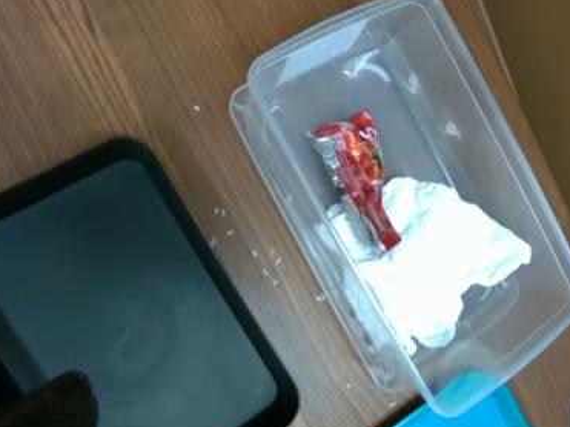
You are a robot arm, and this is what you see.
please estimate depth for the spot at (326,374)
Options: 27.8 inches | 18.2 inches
18.2 inches
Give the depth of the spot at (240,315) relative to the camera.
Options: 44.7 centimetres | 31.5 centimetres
44.7 centimetres
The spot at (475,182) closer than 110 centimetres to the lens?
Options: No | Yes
Yes
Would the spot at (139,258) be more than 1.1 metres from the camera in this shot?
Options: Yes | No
No
